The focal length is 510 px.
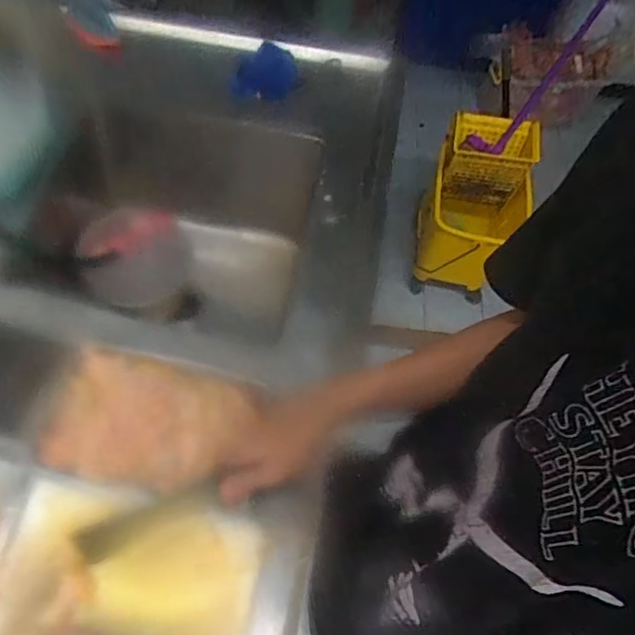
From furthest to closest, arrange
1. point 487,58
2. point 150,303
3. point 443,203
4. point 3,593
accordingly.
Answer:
point 487,58 → point 443,203 → point 150,303 → point 3,593

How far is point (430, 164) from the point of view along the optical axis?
2548mm

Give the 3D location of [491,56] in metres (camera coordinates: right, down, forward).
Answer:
(0.653, -1.033, 2.382)

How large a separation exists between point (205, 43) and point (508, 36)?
1.72 meters

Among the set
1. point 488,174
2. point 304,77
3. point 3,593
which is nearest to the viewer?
point 3,593

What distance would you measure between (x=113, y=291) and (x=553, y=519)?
30.47 inches

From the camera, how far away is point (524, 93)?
225.0cm

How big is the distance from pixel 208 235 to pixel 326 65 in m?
0.38

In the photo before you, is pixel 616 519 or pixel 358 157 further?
pixel 358 157

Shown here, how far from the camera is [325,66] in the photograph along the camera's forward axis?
3.382 ft

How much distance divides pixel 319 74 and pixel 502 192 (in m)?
0.88

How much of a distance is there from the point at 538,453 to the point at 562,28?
8.337ft

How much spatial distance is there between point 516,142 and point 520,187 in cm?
12.6

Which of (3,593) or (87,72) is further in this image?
(87,72)

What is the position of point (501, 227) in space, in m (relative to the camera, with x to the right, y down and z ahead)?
(0.531, -0.260, 1.742)

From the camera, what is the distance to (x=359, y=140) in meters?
1.15

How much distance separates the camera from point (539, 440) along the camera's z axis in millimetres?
279

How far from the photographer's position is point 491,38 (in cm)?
234.2

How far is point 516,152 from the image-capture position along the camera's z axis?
5.312 ft

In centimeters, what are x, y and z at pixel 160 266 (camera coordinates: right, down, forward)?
(-30.1, -9.3, 93.3)

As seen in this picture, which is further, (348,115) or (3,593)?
(348,115)

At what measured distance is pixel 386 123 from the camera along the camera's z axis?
3.818 ft

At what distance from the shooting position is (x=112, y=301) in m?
0.85
